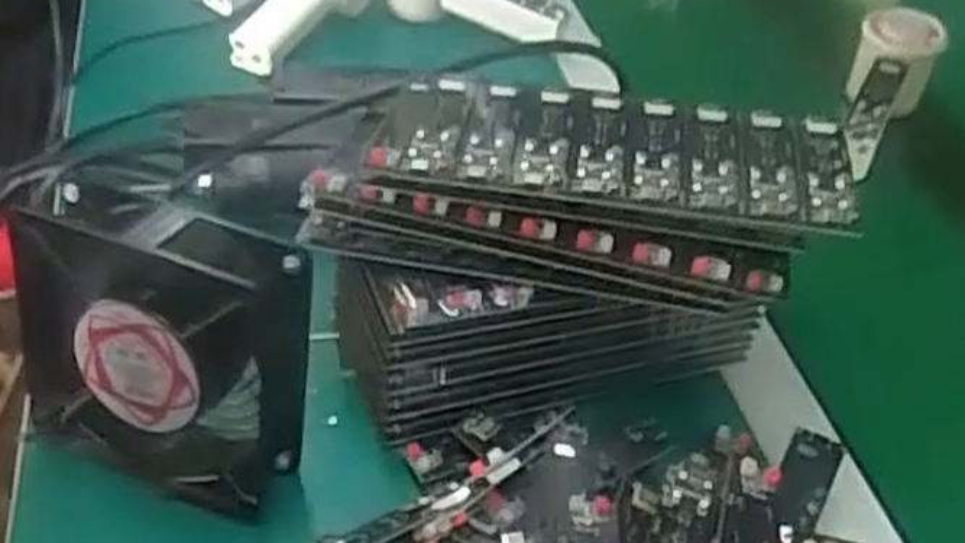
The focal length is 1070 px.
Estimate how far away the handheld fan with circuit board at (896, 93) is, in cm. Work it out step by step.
Endpoints: (936, 16), (854, 179)
True span ~ 12.6 cm
Apparent span = sqrt((936 - 854)**2 + (179 - 16)**2) = 182 px
Distance from the camera = focal length * true span / apparent span = 1070 * 12.6 / 182 = 74.1 cm
